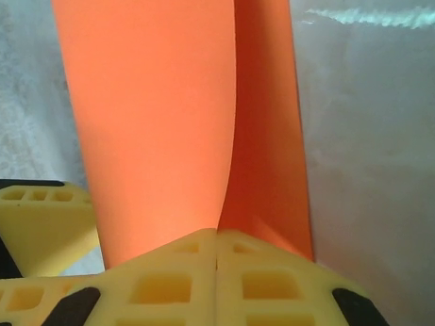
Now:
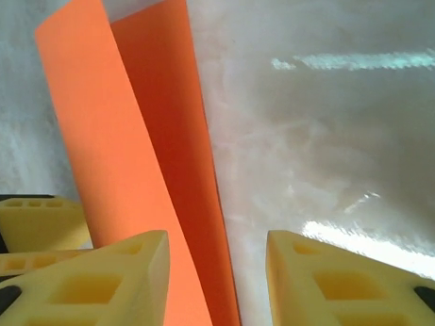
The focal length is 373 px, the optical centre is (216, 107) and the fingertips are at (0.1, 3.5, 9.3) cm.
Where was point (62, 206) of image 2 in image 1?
[72, 201]
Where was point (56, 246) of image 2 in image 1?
[61, 258]
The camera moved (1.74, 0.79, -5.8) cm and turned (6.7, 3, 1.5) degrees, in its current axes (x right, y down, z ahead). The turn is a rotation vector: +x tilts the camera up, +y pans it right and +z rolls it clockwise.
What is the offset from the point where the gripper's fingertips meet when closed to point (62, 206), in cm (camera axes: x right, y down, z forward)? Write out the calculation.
In image 1: (72, 201)
Lens distortion: small
With the camera's turn undone = (72, 201) rotated by (-6.7, -3, -1.5) degrees = (46, 256)
Shift in y = 256 - 206 = 50 px
Pixels from centre = 256 - 107 = 149 px
Depth = (focal length · move down - pixels from centre · move ahead) / shift = (373 · 0.79 - 149 · (-5.8)) / 50 = (294.67 - (-864.2)) / 50 = 1158.87 / 50 = 23.2 cm
Right of the camera = (x - centre x) · depth / focal length = (62 - 216) · 23.2 / 373 = -9.6 cm
Down from the camera = (y - centre y) · depth / focal length = (206 - 107) · 23.2 / 373 = 6.2 cm
Offset = (right, down, depth) - fingertips = (-9.6, 6.2, 23.2) - (0.1, 3.5, 9.3) = (-9.7, 2.7, 13.9) cm
Between the fingers? no
